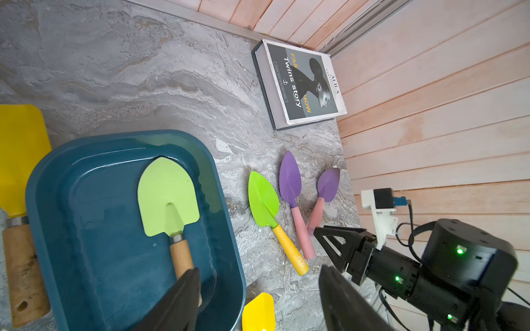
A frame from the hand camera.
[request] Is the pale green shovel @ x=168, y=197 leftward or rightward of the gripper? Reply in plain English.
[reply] To line up with the pale green shovel @ x=168, y=197, the gripper must shift left.
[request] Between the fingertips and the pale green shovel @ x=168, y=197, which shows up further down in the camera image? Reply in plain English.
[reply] In the camera image, the fingertips appear further down.
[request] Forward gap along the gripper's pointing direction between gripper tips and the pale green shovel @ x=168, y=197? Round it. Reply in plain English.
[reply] Moving straight along its axis, the tool tip reaches the level of the pale green shovel @ x=168, y=197 after 6 in.
